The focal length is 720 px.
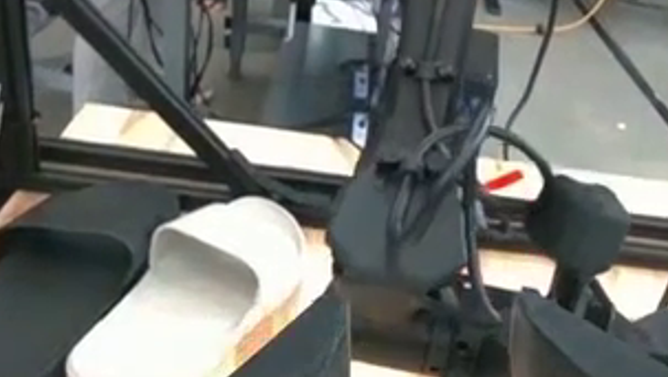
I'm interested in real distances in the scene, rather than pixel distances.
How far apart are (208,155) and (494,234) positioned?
0.280 m

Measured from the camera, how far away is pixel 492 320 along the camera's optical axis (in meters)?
0.366

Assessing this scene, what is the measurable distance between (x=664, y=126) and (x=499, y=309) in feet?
10.192

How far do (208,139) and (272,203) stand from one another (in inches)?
3.18

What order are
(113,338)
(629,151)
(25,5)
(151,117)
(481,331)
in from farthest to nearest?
(629,151), (151,117), (25,5), (113,338), (481,331)

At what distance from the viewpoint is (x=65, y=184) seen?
0.677 m

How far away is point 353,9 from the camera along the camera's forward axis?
3127 millimetres

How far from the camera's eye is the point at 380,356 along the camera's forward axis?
0.381 metres

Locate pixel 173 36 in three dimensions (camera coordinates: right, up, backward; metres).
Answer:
(-0.377, 0.359, -1.730)

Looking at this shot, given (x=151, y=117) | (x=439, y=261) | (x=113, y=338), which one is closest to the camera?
(x=439, y=261)

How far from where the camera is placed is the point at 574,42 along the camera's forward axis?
12.790ft

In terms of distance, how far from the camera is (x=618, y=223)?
35.2cm

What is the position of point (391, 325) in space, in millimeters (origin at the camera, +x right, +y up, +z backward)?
(30, -70, -367)

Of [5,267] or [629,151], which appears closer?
[5,267]

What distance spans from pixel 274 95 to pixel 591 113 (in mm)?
1540

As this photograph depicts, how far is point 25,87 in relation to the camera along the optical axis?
0.633 meters

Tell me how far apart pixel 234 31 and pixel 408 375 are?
2459mm

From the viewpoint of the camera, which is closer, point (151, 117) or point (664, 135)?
point (151, 117)

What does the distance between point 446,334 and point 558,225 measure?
0.080 meters

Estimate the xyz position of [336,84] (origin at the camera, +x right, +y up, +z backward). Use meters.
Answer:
(0.011, 0.356, -2.487)

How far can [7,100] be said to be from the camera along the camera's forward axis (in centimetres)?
63.0

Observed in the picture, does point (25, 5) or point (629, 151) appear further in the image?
point (629, 151)

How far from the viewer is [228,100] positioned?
2.581m
